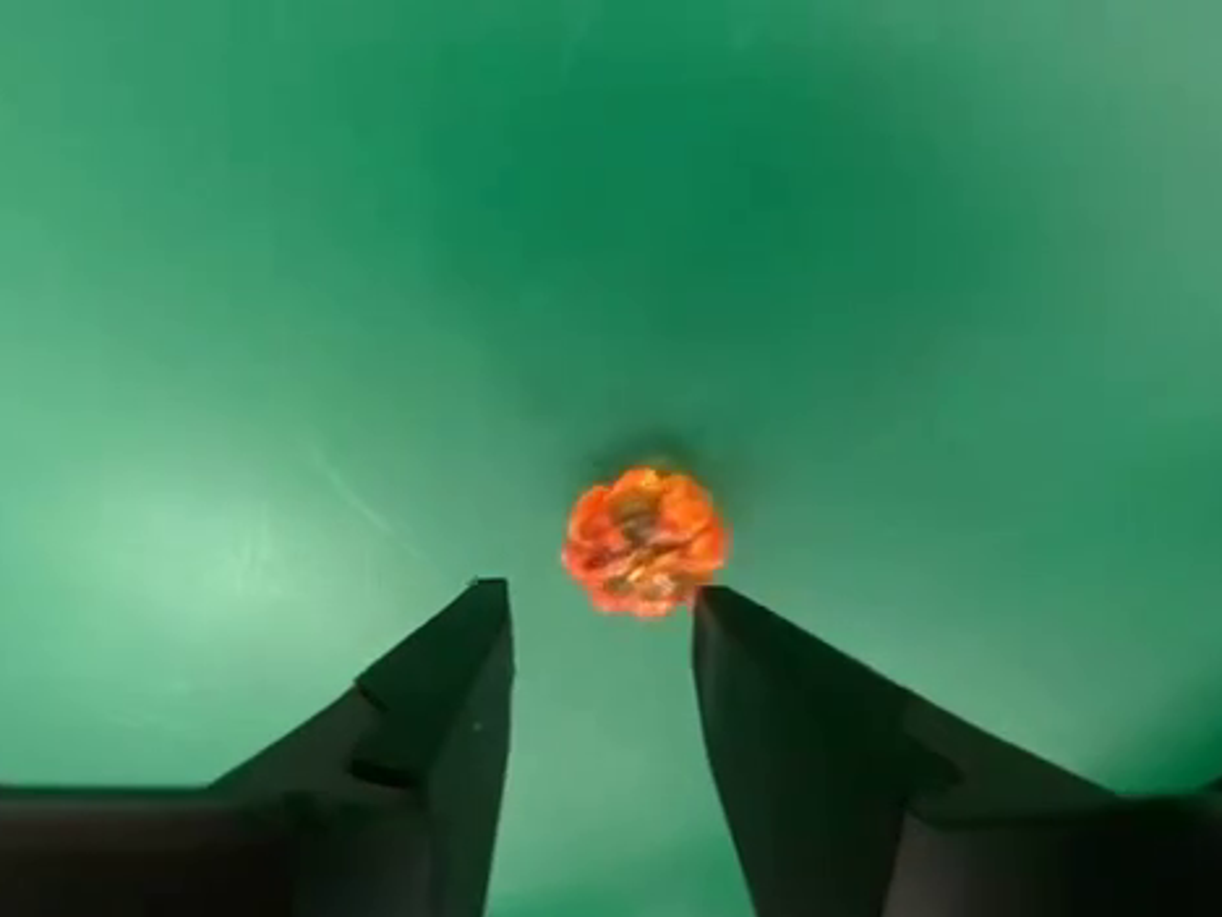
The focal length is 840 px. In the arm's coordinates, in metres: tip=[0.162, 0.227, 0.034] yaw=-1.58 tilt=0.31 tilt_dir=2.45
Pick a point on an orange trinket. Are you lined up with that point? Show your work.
Orange trinket: at (643, 539)
Going straight down, the gripper lands at: (610, 602)
Gap right in the image ≈ 0.003 m
Gap up in the image ≈ 0.010 m
Image right, in the arm's axes = (cos(yaw), sin(yaw)) = (cos(-1.58), sin(-1.58)) = (-0.009, -1.000)
Image up, in the arm's axes = (-sin(yaw), cos(yaw)) = (1.000, -0.009)
Move = gap right × image right + gap up × image up = 0.003 × (-0.009, -1.000) + 0.010 × (1.000, -0.009) = (0.010, -0.003) m
Goal = tip + move = (0.162, 0.227) + (0.010, -0.003) = (0.172, 0.224) m
Length of the move = √(0.010² + (-0.003)²) = 0.010 m
Lined up (within 0.02 m)? 0.010 < 0.02, so yes
